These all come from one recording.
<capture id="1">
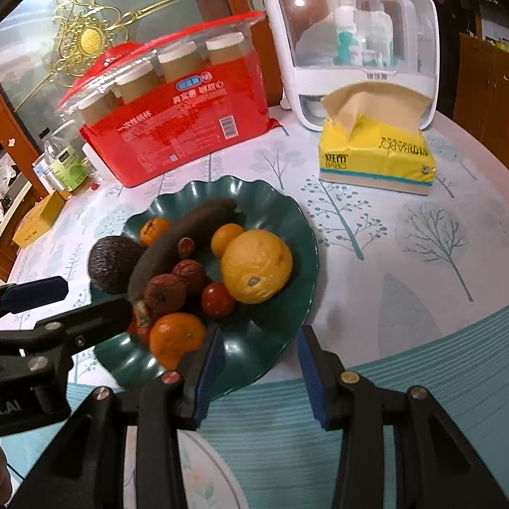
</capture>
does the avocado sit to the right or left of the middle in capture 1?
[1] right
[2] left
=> 2
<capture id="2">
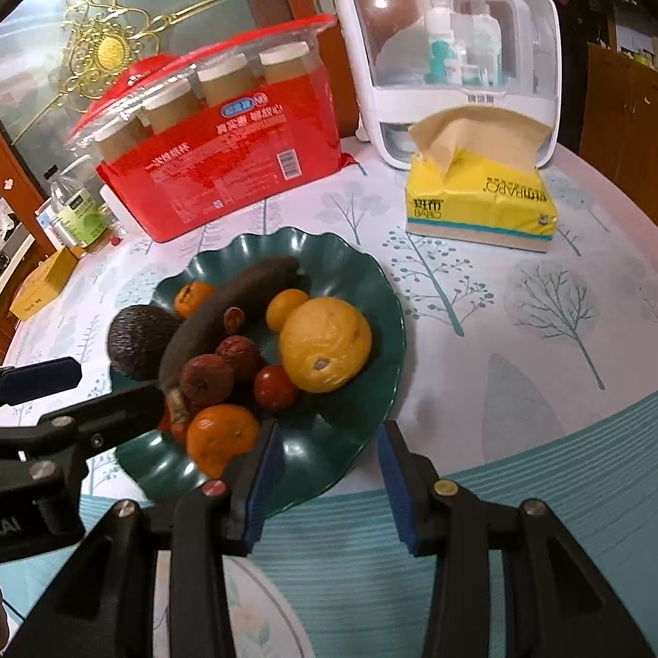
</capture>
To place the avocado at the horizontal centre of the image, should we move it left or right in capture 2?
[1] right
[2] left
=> 1
